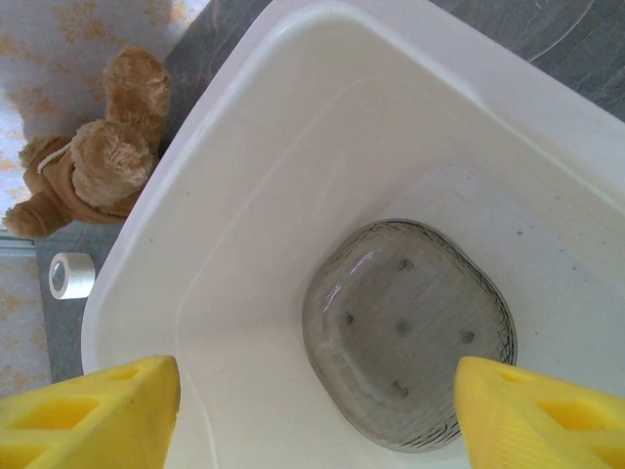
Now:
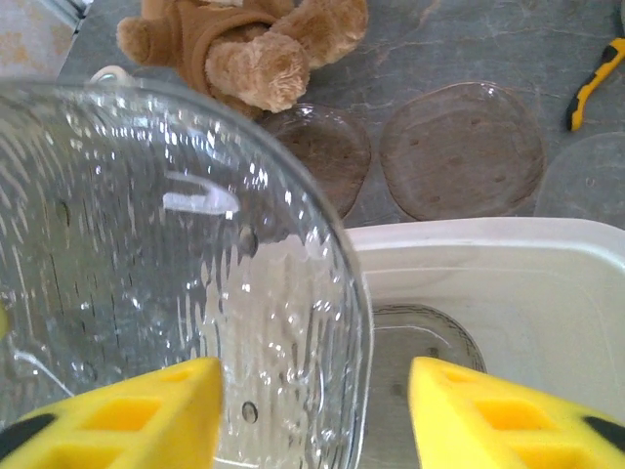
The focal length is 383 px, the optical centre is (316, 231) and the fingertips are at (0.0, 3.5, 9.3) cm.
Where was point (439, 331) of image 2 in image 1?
[392, 241]
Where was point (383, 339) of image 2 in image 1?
[360, 292]
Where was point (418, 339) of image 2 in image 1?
[385, 264]
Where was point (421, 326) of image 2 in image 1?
[372, 251]
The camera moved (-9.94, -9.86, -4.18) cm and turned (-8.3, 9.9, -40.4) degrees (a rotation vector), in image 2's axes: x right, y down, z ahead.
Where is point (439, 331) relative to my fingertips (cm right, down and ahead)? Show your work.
Same point in image 1: (392, 241)
Lens distortion: small
With the camera's turn undone = (392, 241) rotated by (8.3, -9.9, 40.4) degrees = (325, 214)
Parallax in y = 214 - 331 = -117 px
Pixels from centre = 214 - 231 = -17 px
Depth = (focal length · move down - pixels from centre · move ahead) / parallax = (383 · (-9.86) - (-17) · (-4.18)) / (-117) = (-3776.38 - 71.06) / (-117) = -3847.44 / (-117) = 32.9 cm
Right of the camera ≈ 10.7 cm
Down from the camera ≈ 8.7 cm
Offset = (right, down, depth) - fingertips = (10.7, 8.7, 32.9) - (0.0, 3.5, 9.3) = (10.7, 5.2, 23.6) cm
Between the fingers? no
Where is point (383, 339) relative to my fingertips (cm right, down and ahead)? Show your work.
Same point in image 1: (360, 292)
Lens distortion: small
With the camera's turn undone = (360, 292) rotated by (8.3, -9.9, 40.4) degrees = (268, 232)
Parallax in x = 268 - 383 = -115 px
Pixels from centre = 268 - 316 = -48 px
Depth = (focal length · move right - pixels from centre · move ahead) / parallax = (383 · (-9.94) - (-48) · (-4.18)) / (-115) = (-3807.02 - 200.64) / (-115) = -4007.66 / (-115) = 34.8 cm
Right of the camera = (x - centre x) · depth / focal length = (383 - 316) · 34.8 / 383 = 6.1 cm
Down from the camera = (y - centre y) · depth / focal length = (339 - 231) · 34.8 / 383 = 9.8 cm
Offset = (right, down, depth) - fingertips = (6.1, 9.8, 34.8) - (0.0, 3.5, 9.3) = (6.1, 6.3, 25.5) cm
Between the fingers? no
